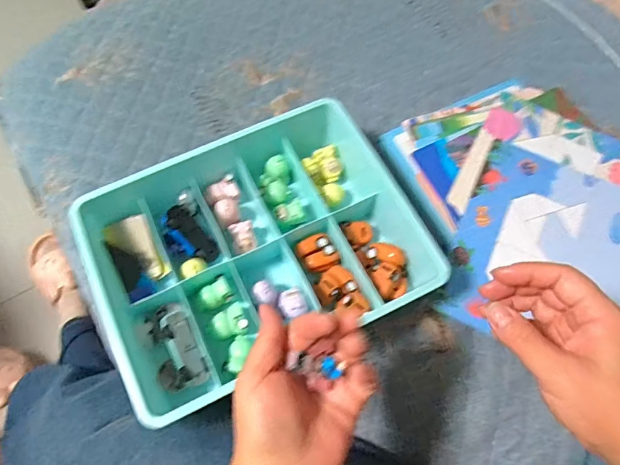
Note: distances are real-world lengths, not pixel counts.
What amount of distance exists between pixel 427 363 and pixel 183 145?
38.3cm

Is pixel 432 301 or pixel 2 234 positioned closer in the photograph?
pixel 432 301

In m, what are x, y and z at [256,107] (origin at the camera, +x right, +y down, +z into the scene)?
(-0.071, -0.164, 0.570)

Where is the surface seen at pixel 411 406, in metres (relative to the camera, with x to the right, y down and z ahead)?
(0.103, 0.179, 0.460)

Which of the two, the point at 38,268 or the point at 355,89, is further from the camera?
the point at 38,268

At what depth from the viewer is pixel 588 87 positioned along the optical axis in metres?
0.605

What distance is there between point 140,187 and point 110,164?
10.3 cm

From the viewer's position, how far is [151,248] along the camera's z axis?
466 mm

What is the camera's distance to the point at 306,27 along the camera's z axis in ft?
2.100

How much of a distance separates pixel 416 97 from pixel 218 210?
31.5 cm

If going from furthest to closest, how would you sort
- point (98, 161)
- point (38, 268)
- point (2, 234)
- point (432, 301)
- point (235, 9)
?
1. point (2, 234)
2. point (38, 268)
3. point (235, 9)
4. point (98, 161)
5. point (432, 301)

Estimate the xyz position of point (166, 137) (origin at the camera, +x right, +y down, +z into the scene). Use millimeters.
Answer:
(-185, -122, 547)

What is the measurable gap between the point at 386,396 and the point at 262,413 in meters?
0.233

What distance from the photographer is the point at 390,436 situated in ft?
1.483

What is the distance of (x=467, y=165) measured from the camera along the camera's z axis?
0.531 metres

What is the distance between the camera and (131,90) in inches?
22.18

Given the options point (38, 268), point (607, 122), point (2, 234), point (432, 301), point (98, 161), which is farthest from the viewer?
point (2, 234)

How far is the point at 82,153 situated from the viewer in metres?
0.534

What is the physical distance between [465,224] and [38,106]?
561mm

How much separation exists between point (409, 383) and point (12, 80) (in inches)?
25.51

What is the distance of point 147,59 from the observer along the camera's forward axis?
0.598 meters

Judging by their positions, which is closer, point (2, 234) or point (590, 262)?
point (590, 262)

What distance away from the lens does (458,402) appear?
463 mm
